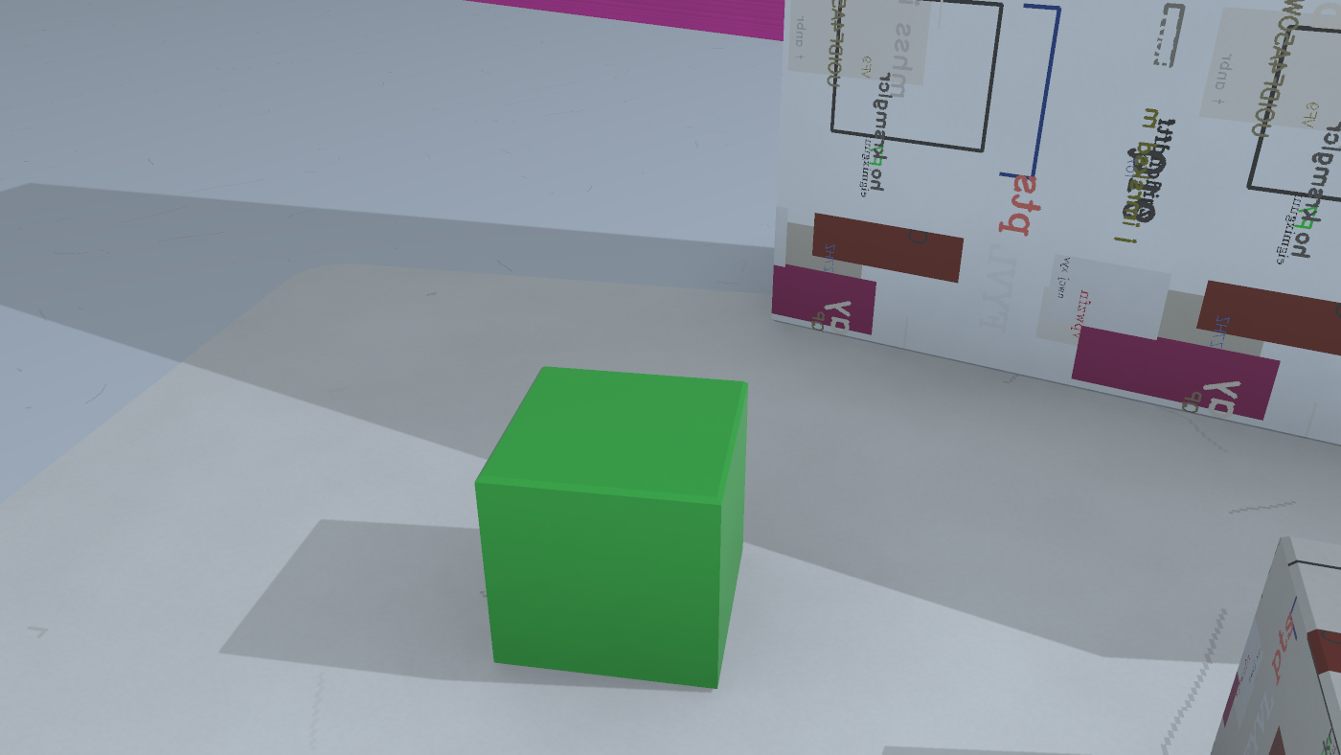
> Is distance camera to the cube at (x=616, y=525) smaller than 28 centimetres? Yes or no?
yes
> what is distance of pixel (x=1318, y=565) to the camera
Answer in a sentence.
Pixel (x=1318, y=565) sits 13.0 centimetres from the camera.
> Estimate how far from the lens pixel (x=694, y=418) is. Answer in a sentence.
The camera sees pixel (x=694, y=418) at a depth of 16.9 centimetres.
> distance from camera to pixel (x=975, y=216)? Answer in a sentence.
Relative to the camera, pixel (x=975, y=216) sits at a depth of 24.4 centimetres.
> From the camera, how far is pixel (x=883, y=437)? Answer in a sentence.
Along the camera's viewing axis, pixel (x=883, y=437) is 23.2 centimetres out.
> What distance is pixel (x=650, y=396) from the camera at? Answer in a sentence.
The depth of pixel (x=650, y=396) is 17.6 centimetres.
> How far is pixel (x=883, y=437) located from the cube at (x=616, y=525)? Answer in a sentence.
The Euclidean distance from pixel (x=883, y=437) to the cube at (x=616, y=525) measures 9.4 centimetres.
